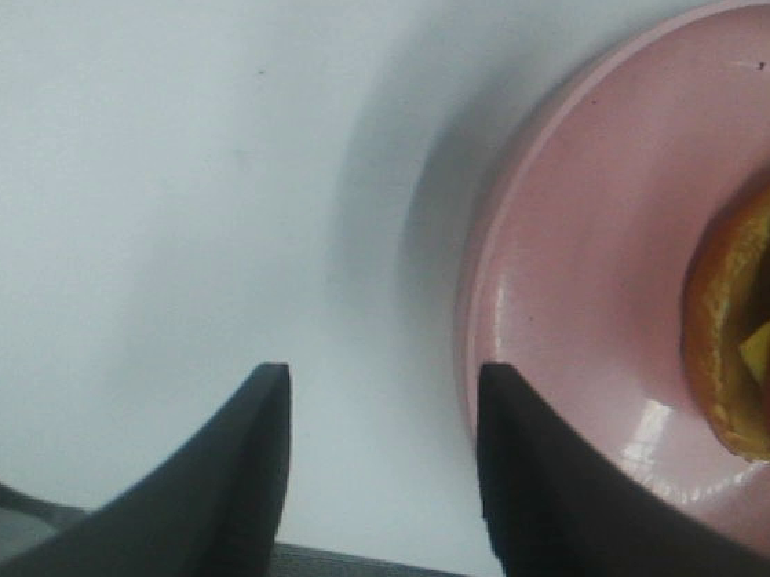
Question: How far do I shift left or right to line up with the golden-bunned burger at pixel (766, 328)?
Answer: For the golden-bunned burger at pixel (766, 328): 11.3 cm to the right.

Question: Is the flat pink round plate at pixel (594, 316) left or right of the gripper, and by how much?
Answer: Around 7.3 cm to the right.

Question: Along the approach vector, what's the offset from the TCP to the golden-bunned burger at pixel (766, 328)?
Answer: Approx. 7.7 cm.

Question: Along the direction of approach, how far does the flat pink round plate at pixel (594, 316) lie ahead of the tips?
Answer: Around 10.6 cm forward.

